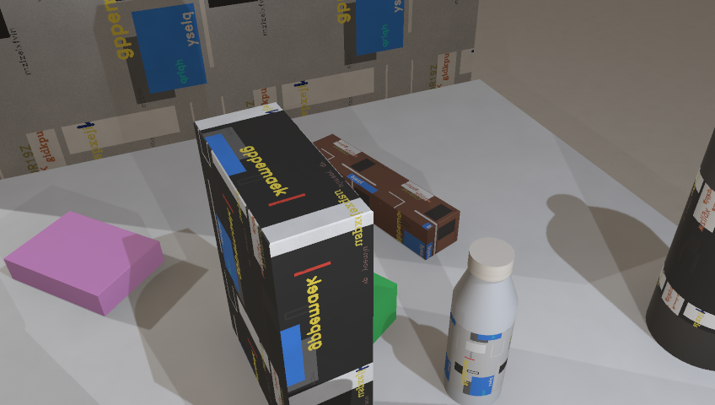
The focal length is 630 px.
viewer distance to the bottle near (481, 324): 42.7 cm
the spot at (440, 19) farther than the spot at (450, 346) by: 44.6 cm
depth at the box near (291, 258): 33.5 cm
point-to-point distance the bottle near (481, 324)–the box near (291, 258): 16.0 cm
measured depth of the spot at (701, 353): 50.0 cm
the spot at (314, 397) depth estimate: 41.1 cm
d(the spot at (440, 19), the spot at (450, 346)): 58.2 cm
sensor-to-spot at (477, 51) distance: 284.5 cm
